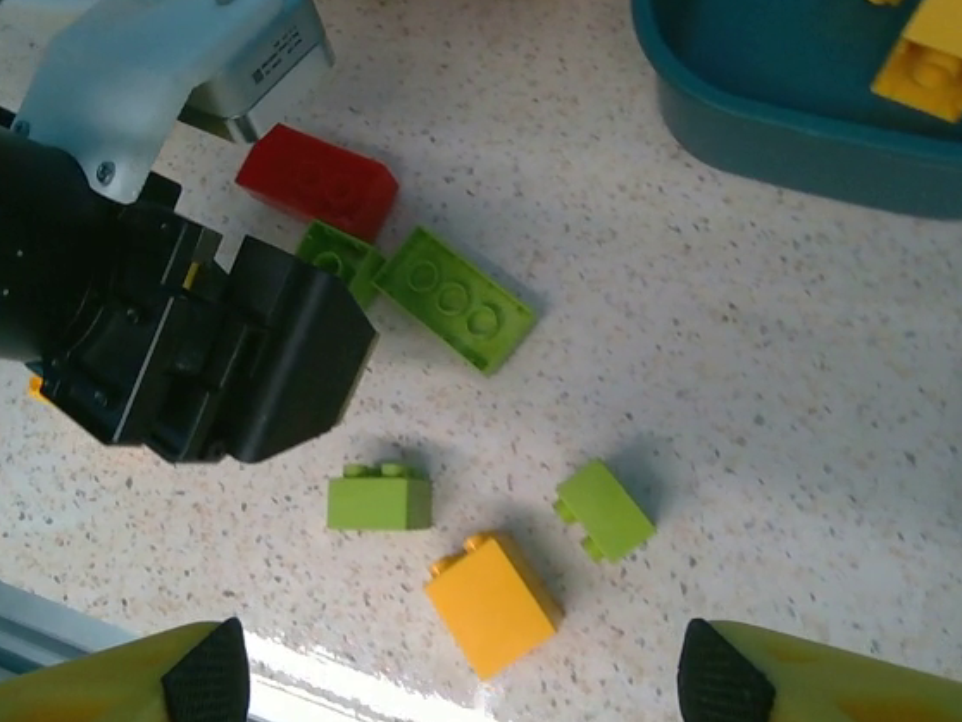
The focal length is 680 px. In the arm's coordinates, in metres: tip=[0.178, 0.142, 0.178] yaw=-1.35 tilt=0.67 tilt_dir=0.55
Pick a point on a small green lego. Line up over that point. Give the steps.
Small green lego: at (428, 278)
Where the gripper would land: (573, 571)
Error right in the image ≈ -0.054 m
Error up in the image ≈ 0.118 m
Image right, in the arm's axes = (cos(yaw), sin(yaw)) = (cos(-1.35), sin(-1.35)) = (0.219, -0.976)
Image up, in the arm's axes = (-sin(yaw), cos(yaw)) = (0.976, 0.219)
Move = error right * image right + error up * image up = -0.054 * (0.219, -0.976) + 0.118 * (0.976, 0.219) = (0.103, 0.079) m
New position = tip + move = (0.178, 0.142) + (0.103, 0.079) = (0.281, 0.221) m
Length of the move = sqrt(0.103^2 + 0.079^2) = 0.130 m
Lined up to begin with (within 0.02 m)? 0.130 >= 0.02, so no
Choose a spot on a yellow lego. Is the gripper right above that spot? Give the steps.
Yellow lego: at (490, 597)
Where the gripper would land: (573, 571)
Error right in the image ≈ -0.026 m
Error up in the image ≈ -0.006 m
Image right, in the arm's axes = (cos(yaw), sin(yaw)) = (cos(-1.35), sin(-1.35)) = (0.219, -0.976)
Image up, in the arm's axes = (-sin(yaw), cos(yaw)) = (0.976, 0.219)
Move = error right * image right + error up * image up = -0.026 * (0.219, -0.976) + (-0.006) * (0.976, 0.219) = (-0.012, 0.024) m
New position = tip + move = (0.178, 0.142) + (-0.012, 0.024) = (0.166, 0.166) m
Length of the move = sqrt((-0.012)^2 + 0.024^2) = 0.027 m
Lined up (within 0.02 m)? 0.027 >= 0.02, so no
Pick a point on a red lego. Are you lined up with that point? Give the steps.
Red lego: at (302, 174)
Where the gripper would land: (573, 571)
Error right in the image ≈ -0.106 m
Error up in the image ≈ 0.164 m
Image right, in the arm's axes = (cos(yaw), sin(yaw)) = (cos(-1.35), sin(-1.35)) = (0.219, -0.976)
Image up, in the arm's axes = (-sin(yaw), cos(yaw)) = (0.976, 0.219)
Move = error right * image right + error up * image up = -0.106 * (0.219, -0.976) + 0.164 * (0.976, 0.219) = (0.137, 0.139) m
New position = tip + move = (0.178, 0.142) + (0.137, 0.139) = (0.315, 0.281) m
Length of the move = sqrt(0.137^2 + 0.139^2) = 0.195 m
Lined up (within 0.02 m)? 0.195 >= 0.02, so no
